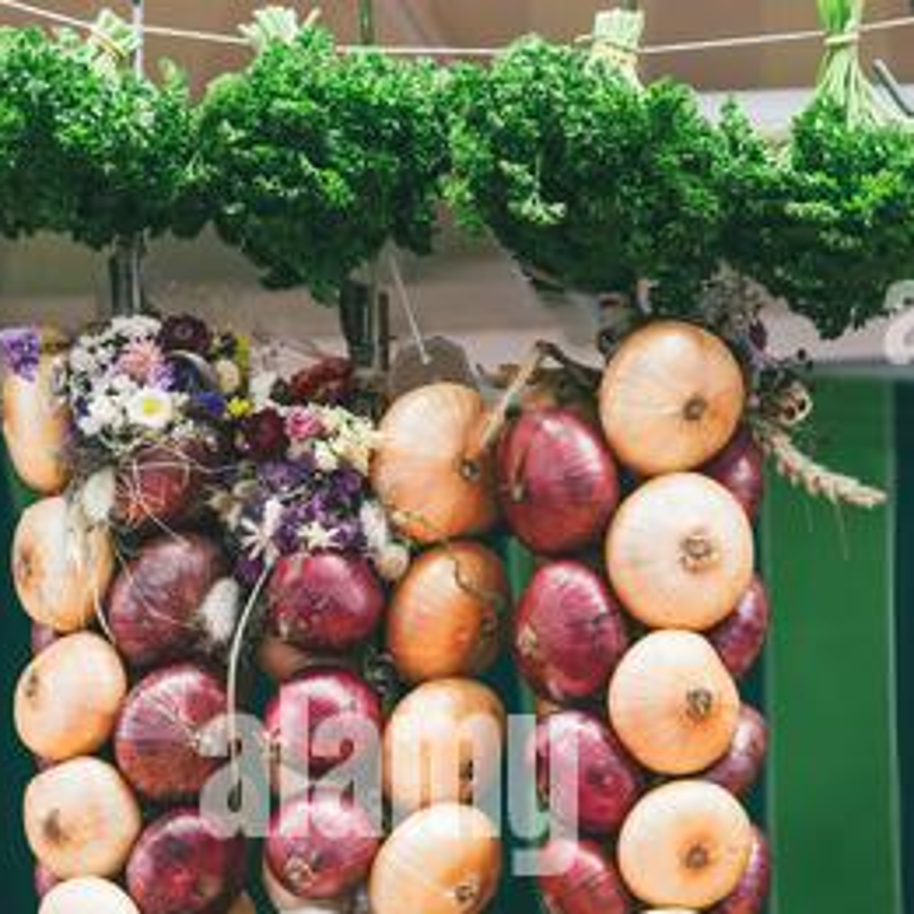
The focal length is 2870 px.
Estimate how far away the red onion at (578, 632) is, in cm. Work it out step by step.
Edge pixels: (571, 559), (571, 704)
Actual span ≈ 14.9 cm
Span in the image = 704 - 559 = 145 px
Depth = focal length · actual span / span in the image = 2870 · 14.9 / 145 = 294.9 cm
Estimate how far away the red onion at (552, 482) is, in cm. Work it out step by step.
Edge pixels: (559, 407), (559, 556)
Actual span ≈ 15.4 cm
Span in the image = 556 - 407 = 149 px
Depth = focal length · actual span / span in the image = 2870 · 15.4 / 149 = 296.6 cm
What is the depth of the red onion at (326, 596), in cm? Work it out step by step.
Edge pixels: (267, 602), (385, 602)
Actual span ≈ 12.5 cm
Span in the image = 385 - 267 = 118 px
Depth = focal length · actual span / span in the image = 2870 · 12.5 / 118 = 304.0 cm
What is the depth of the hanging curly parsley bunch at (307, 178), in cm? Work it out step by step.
Edge pixels: (322, 29), (322, 298)
Actual span ≈ 27.3 cm
Span in the image = 298 - 29 = 269 px
Depth = focal length · actual span / span in the image = 2870 · 27.3 / 269 = 291.3 cm
